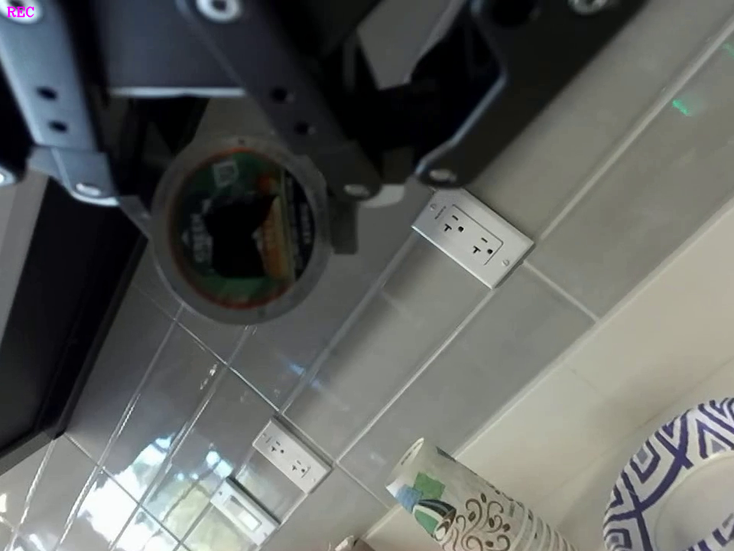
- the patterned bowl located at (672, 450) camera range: 45.2 centimetres
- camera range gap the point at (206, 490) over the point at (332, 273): 19.6 centimetres
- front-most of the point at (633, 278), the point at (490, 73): the point at (490, 73)
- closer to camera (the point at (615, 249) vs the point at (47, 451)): the point at (615, 249)
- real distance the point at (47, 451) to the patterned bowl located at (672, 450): 95.6 centimetres
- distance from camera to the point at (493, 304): 57.4 centimetres
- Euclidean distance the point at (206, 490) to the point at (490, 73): 85.7 centimetres
